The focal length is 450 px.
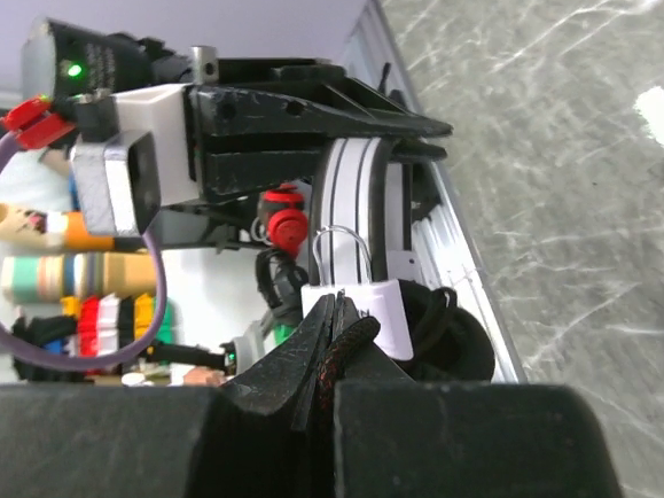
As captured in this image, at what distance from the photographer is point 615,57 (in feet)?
1.191

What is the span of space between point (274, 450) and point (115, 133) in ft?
0.607

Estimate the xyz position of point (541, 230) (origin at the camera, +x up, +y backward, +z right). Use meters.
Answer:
(0.019, -0.431, 0.205)

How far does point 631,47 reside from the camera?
0.351m

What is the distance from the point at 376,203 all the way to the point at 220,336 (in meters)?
2.439

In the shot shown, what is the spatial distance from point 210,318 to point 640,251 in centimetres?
239.6

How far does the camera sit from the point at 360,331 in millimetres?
105

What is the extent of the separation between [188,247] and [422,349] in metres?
2.260

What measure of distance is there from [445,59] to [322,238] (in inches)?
17.76

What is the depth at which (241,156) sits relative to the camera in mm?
229

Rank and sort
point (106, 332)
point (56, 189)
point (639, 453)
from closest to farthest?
point (639, 453)
point (106, 332)
point (56, 189)

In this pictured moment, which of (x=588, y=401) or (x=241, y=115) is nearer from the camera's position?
(x=241, y=115)

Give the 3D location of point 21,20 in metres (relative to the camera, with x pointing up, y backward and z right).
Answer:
(0.327, -0.656, -0.443)

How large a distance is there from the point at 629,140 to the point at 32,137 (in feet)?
1.320

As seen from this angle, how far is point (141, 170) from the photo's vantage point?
204mm

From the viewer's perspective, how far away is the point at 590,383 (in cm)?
38.2

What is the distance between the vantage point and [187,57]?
0.306 m

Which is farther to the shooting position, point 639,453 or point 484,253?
point 484,253

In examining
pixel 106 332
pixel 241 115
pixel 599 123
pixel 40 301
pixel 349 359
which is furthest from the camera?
pixel 40 301

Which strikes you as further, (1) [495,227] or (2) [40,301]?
(2) [40,301]

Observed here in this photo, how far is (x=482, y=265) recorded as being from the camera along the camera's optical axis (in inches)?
19.86

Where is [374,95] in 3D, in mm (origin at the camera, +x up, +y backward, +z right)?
(89, -262, 25)

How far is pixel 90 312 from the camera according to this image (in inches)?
88.59
